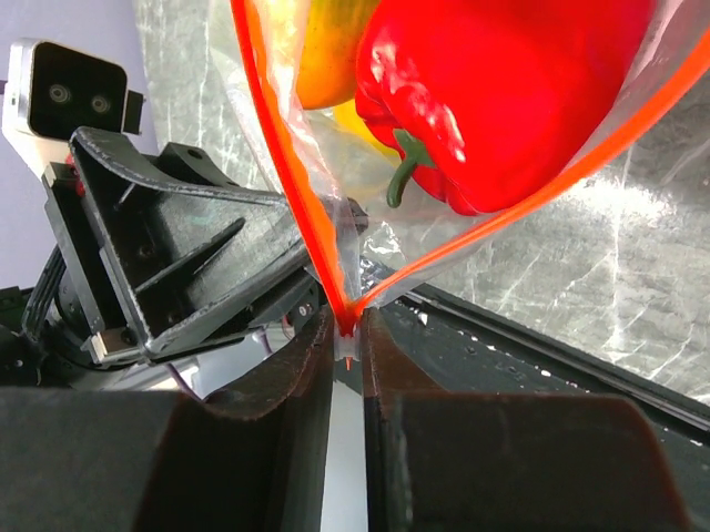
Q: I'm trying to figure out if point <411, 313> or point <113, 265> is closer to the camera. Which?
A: Point <113, 265>
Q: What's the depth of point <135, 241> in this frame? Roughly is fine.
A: 7 inches
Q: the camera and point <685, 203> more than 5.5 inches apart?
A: Yes
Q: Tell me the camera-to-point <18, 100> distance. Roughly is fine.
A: 7 inches
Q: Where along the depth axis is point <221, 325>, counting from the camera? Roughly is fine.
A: 6 inches
